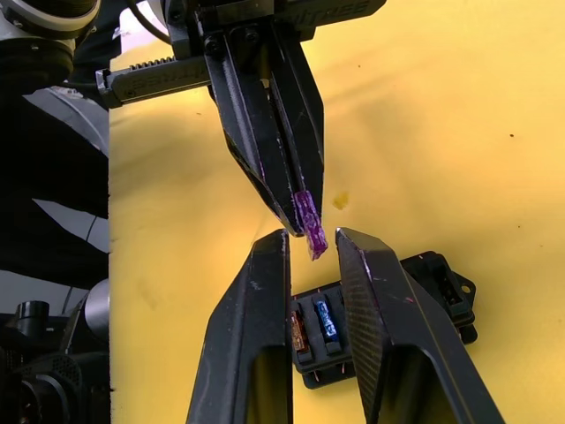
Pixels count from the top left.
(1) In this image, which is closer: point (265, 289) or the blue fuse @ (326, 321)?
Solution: Point (265, 289), it seems.
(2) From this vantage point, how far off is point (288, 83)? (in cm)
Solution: The camera is 11.9 cm from point (288, 83).
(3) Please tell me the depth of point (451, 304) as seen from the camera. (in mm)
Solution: 166 mm from the camera.
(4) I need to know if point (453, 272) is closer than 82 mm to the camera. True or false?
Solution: False
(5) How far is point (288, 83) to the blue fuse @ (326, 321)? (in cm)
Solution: It's about 11.2 cm.
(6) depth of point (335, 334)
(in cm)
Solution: Estimated at 16.7 cm.
